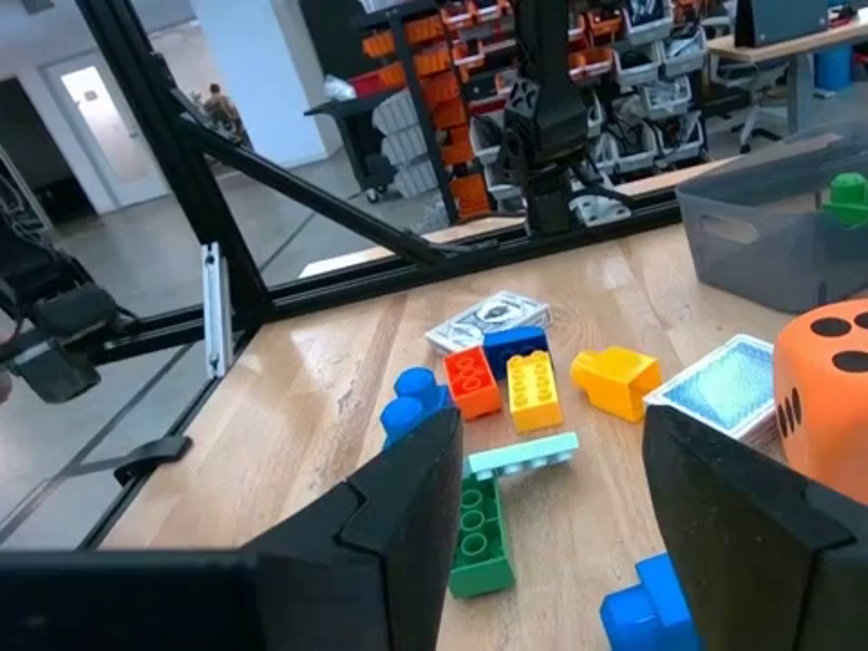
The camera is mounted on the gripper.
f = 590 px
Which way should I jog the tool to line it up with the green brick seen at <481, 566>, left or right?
Left for the green brick seen at <481, 566>.
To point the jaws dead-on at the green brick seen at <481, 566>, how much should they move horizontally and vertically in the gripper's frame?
It's 17 millimeters left and 145 millimeters down.
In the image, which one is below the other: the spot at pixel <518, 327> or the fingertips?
The fingertips appear below the spot at pixel <518, 327> in the image.
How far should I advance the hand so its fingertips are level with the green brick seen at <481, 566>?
122 millimeters more.
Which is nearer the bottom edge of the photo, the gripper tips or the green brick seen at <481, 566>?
The green brick seen at <481, 566> is nearer the bottom of the photo than the gripper tips.
